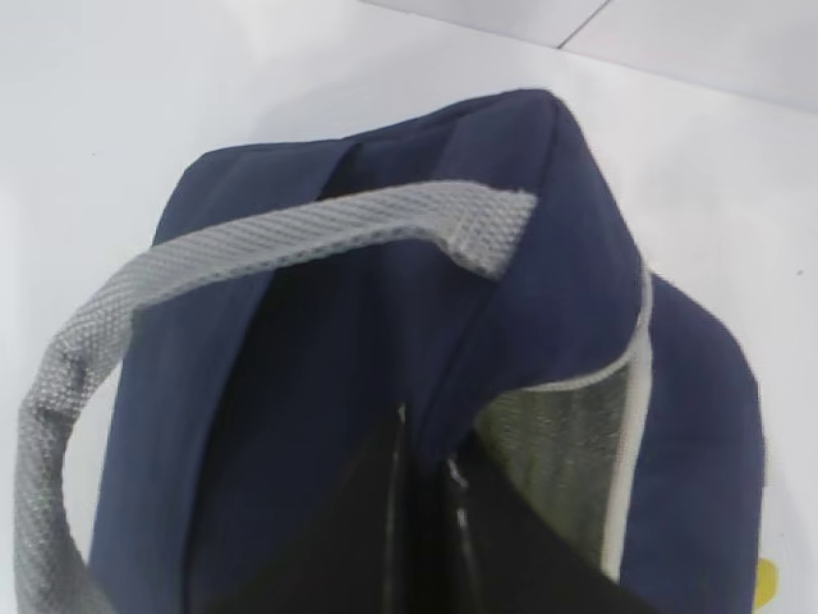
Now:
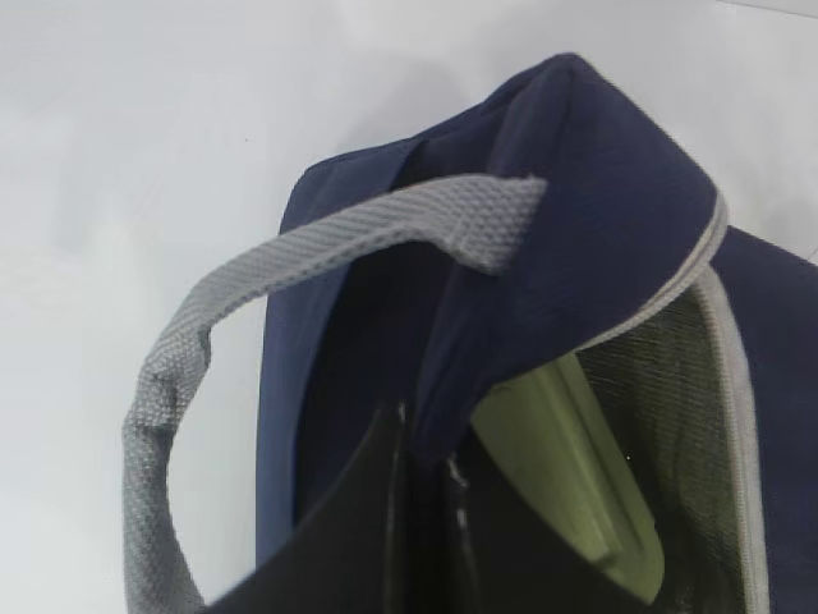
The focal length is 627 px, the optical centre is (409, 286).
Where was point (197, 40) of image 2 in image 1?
[53, 52]
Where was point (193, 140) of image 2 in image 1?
[43, 152]
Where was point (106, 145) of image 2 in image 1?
out of view
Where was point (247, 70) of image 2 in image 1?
[106, 85]
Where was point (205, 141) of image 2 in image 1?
[56, 154]
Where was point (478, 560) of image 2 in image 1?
on the gripper
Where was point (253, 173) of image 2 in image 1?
[108, 188]
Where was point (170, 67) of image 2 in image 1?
[21, 77]
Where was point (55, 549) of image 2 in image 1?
out of view
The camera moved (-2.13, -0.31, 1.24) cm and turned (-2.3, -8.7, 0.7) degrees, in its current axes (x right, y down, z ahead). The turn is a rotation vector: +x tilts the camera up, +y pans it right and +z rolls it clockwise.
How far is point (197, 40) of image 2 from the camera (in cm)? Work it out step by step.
In image 1: (53, 52)
Lens distortion: small
With the camera's turn undone = (53, 52) rotated by (2.3, 8.7, -0.7) degrees = (163, 44)
Disparity in x = 163 − 197 = -34 px
Pixels from centre = 163 − 409 = -246 px
Depth = (focal length × move right − pixels from centre × move ahead) / disparity = (627 × (-2.13) − (-246) × 1.24) / (-34) = (-1335.51 − (-305.04)) / (-34) = -1030.47 / (-34) = 30.3 cm
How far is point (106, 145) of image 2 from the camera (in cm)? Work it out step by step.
In image 1: out of view, so can't triangulate
Depth ≈ 28.7 cm
